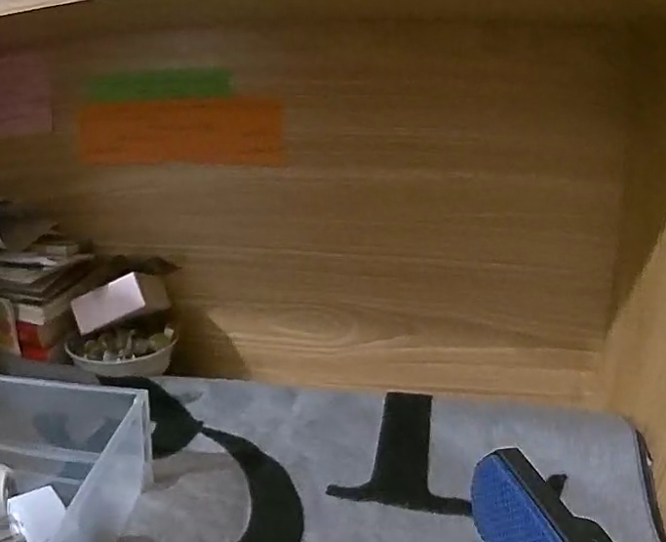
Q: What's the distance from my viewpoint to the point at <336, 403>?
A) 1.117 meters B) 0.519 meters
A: B
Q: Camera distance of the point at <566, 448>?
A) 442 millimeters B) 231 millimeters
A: A
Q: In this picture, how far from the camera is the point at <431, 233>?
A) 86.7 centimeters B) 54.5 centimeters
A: B
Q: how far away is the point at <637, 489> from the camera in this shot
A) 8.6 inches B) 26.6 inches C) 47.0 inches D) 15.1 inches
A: D
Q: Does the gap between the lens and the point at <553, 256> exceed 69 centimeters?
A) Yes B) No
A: B
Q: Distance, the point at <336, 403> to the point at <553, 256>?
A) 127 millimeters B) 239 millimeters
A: B
